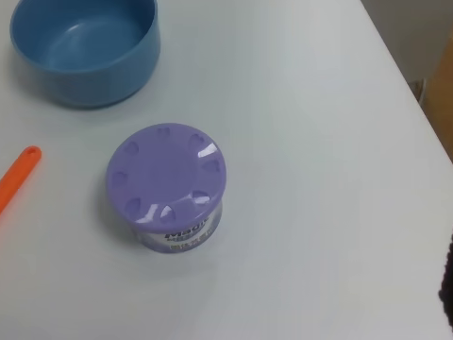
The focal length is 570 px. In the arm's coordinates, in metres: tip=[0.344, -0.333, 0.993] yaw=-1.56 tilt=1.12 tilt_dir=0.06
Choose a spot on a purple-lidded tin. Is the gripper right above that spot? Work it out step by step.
Purple-lidded tin: at (169, 184)
Spot straight below the gripper: below the picture
Gap right in the picture ≈ -0.033 m
Gap up in the picture ≈ 0.144 m
Picture right, in the arm's axes = (cos(yaw), sin(yaw)) = (cos(-1.56), sin(-1.56)) = (0.011, -1.000)
Picture up, in the arm's axes = (-sin(yaw), cos(yaw)) = (1.000, 0.011)
Move = gap right × picture right + gap up × picture up = -0.033 × (0.011, -1.000) + 0.144 × (1.000, 0.011) = (0.144, 0.035) m
New position = tip + move = (0.344, -0.333) + (0.144, 0.035) = (0.488, -0.298) m
Length of the move = √(0.144² + 0.035²) = 0.148 m
Lined up (within 0.02 m)? 0.148 ≥ 0.02, so no
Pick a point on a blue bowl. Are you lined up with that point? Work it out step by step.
Blue bowl: at (86, 32)
Spot straight below the gripper: below the picture
Gap right in the picture ≈ -0.111 m
Gap up in the picture ≈ 0.325 m
Picture right, in the arm's axes = (cos(yaw), sin(yaw)) = (cos(-1.56), sin(-1.56)) = (0.011, -1.000)
Picture up, in the arm's axes = (-sin(yaw), cos(yaw)) = (1.000, 0.011)
Move = gap right × picture right + gap up × picture up = -0.111 × (0.011, -1.000) + 0.325 × (1.000, 0.011) = (0.324, 0.115) m
New position = tip + move = (0.344, -0.333) + (0.324, 0.115) = (0.668, -0.218) m
Length of the move = √(0.324² + 0.115²) = 0.344 m
Lined up (within 0.02 m)? 0.344 ≥ 0.02, so no
